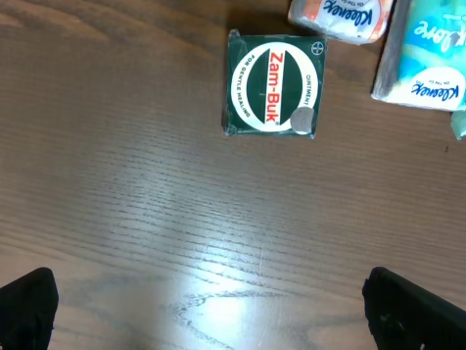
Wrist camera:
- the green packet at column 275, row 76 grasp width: 5.9 centimetres
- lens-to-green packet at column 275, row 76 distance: 19.9 centimetres
